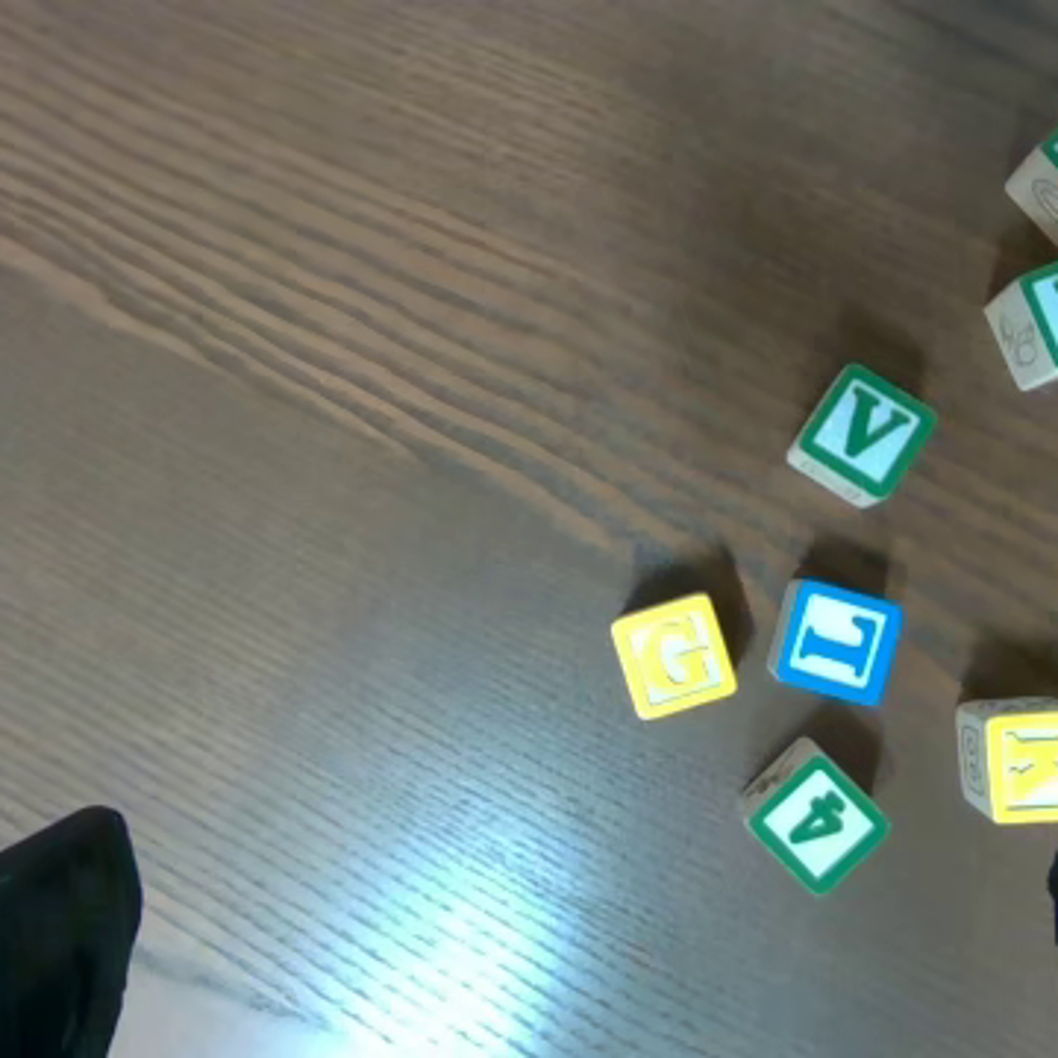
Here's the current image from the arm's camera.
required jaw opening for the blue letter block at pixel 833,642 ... 1.3 inches
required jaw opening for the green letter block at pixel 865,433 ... 1.2 inches
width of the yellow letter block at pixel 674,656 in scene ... 1.2 inches
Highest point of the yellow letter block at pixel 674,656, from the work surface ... 1.2 inches
